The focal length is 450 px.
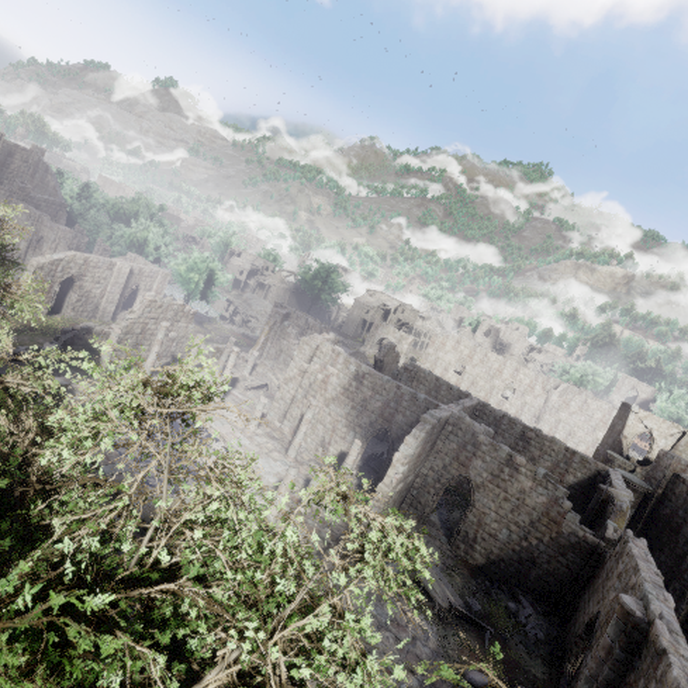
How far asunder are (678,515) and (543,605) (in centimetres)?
1250

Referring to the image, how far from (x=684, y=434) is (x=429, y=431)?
25.1 meters

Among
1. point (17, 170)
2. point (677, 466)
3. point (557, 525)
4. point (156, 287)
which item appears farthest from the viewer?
point (17, 170)

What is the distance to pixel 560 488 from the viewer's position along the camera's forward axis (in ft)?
79.9

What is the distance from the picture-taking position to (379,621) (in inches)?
746

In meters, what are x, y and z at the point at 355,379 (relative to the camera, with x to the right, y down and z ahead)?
(0.63, 2.19, 29.63)

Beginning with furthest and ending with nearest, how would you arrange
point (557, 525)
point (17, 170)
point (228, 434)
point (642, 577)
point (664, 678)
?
point (17, 170)
point (228, 434)
point (557, 525)
point (642, 577)
point (664, 678)

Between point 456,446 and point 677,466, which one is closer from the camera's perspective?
point 456,446

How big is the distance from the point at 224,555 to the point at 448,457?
2329 cm

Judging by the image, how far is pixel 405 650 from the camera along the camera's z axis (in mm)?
18161

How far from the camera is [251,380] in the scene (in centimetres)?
3708

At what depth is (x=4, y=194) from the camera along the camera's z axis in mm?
46421

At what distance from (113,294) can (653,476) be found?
4495cm

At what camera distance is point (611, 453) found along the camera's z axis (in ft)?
127

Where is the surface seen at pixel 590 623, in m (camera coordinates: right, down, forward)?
(9.65, 10.97, 19.46)

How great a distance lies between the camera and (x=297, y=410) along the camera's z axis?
103 ft

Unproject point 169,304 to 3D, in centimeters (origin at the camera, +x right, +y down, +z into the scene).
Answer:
(-1257, -287, 3145)

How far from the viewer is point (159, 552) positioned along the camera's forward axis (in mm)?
5132

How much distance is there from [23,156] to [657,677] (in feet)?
236

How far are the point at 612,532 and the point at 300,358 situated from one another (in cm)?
1940

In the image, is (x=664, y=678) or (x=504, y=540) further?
(x=504, y=540)

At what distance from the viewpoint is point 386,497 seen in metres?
22.7

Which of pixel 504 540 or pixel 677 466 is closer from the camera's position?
pixel 504 540
